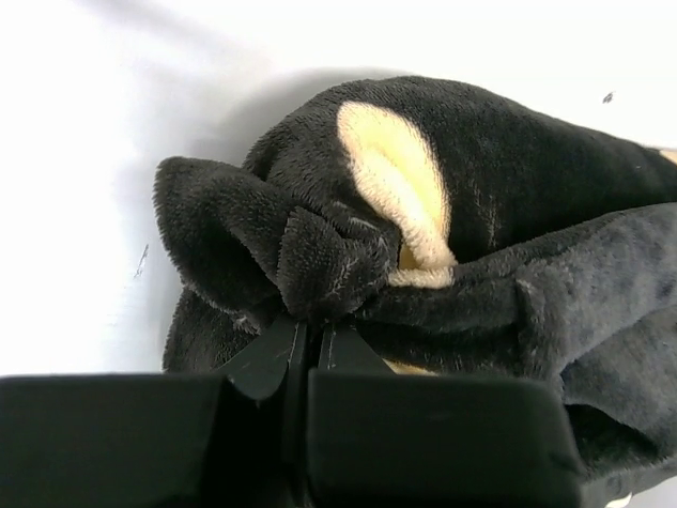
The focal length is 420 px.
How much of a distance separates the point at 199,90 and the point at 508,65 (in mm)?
172

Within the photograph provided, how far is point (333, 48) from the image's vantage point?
18.4cm

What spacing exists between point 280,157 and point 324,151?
16 millimetres

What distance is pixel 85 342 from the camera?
18.2 cm

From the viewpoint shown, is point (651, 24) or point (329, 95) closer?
point (329, 95)

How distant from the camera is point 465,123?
166mm

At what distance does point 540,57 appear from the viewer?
0.25m

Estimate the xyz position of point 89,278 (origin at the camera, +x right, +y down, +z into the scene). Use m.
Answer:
(-0.103, 0.010, 0.172)

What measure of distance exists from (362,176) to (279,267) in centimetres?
4.0

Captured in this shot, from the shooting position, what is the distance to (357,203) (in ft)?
0.43

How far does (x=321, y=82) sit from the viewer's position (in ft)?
0.61

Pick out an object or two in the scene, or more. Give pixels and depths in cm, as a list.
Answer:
- pillowcase [317, 255]: 11.5 cm

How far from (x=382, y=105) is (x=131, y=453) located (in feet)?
0.48

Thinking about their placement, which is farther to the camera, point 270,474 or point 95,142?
point 95,142

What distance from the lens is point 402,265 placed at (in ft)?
0.46

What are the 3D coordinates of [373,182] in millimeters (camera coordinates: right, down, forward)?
(11, -23, 134)

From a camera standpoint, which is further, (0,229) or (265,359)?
(0,229)

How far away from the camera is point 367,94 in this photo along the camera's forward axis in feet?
0.52
